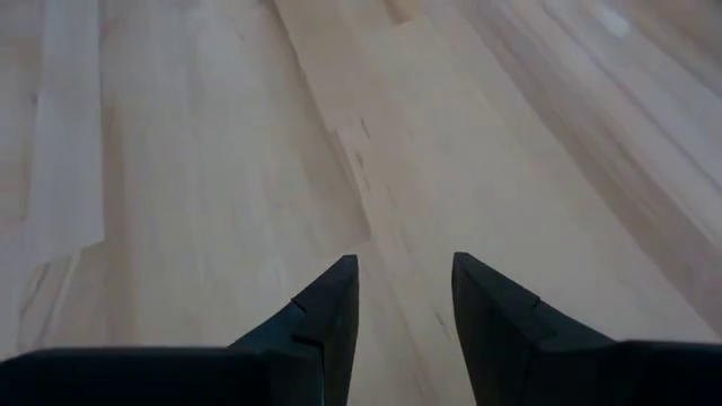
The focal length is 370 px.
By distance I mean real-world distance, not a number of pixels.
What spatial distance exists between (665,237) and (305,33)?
0.240 m

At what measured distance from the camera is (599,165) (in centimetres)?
18.5

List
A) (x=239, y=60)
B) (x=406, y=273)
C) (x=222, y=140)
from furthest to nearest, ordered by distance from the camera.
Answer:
(x=239, y=60)
(x=222, y=140)
(x=406, y=273)

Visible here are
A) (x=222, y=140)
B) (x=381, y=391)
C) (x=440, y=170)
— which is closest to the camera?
(x=381, y=391)

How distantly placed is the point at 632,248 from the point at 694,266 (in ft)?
0.079

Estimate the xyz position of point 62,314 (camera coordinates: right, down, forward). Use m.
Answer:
(-0.154, 0.055, 0.186)

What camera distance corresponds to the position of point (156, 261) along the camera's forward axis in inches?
7.58

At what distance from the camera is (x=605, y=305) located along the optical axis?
0.156 meters

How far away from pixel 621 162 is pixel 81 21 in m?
0.396

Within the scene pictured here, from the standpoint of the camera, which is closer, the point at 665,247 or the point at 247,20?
the point at 665,247

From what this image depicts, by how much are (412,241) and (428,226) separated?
11 mm

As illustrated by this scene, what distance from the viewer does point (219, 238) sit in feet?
0.635

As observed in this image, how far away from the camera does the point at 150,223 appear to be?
20.3 centimetres

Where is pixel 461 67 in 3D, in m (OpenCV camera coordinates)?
(0.060, -0.085, 0.224)

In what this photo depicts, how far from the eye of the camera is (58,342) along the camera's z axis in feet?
0.590

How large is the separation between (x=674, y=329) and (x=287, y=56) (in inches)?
9.99

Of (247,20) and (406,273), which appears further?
(247,20)

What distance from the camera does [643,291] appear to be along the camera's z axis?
15.7 cm

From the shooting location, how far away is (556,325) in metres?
0.063

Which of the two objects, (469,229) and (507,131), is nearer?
(469,229)

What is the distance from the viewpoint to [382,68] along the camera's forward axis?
0.231 metres

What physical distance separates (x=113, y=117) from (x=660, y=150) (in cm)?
32.4

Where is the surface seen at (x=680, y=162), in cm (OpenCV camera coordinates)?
(15.7, -2.1, 18.0)
